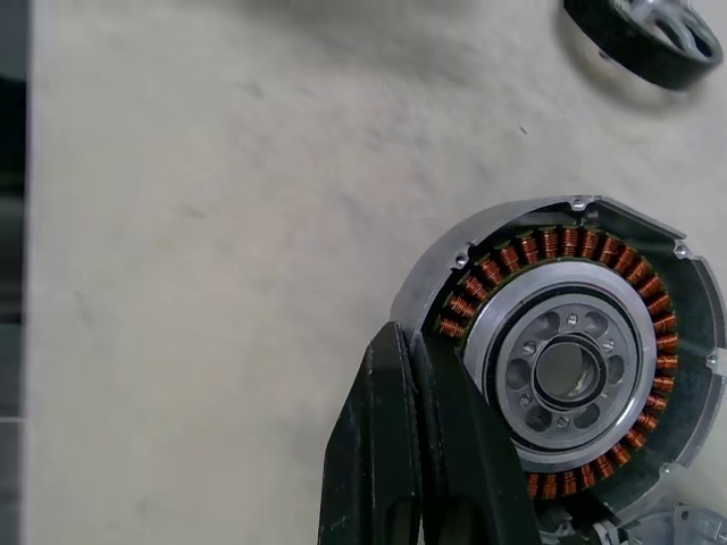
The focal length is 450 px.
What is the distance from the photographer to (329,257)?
0.164m

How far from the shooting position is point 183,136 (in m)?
0.170

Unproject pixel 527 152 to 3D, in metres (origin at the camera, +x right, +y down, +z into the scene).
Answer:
(0.073, -0.052, 0.194)

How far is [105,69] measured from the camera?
17.0 cm

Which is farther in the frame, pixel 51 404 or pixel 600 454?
pixel 51 404

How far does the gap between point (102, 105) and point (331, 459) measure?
0.163 metres

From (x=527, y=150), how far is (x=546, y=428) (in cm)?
13.1

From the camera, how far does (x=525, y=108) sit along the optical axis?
0.664 ft

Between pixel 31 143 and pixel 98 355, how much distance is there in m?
0.082

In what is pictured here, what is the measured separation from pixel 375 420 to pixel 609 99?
0.213 m

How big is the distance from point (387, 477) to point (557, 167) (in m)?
0.173

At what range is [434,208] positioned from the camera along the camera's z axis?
178 mm

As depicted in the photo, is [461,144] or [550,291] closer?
[550,291]

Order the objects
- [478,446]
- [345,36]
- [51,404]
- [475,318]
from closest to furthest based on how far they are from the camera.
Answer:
[478,446], [475,318], [51,404], [345,36]

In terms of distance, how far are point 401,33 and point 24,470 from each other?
0.217 m

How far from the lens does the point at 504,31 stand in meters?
0.216

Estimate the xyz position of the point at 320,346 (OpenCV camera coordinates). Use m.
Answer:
(-0.013, 0.025, 0.150)

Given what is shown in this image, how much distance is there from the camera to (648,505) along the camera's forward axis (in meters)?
0.108

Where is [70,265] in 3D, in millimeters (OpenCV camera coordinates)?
(-94, -2, 145)

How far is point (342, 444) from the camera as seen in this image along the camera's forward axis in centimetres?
6.6

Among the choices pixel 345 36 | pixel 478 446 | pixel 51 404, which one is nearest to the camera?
pixel 478 446

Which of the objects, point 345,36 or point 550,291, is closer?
point 550,291

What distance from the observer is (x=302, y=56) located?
0.193 metres
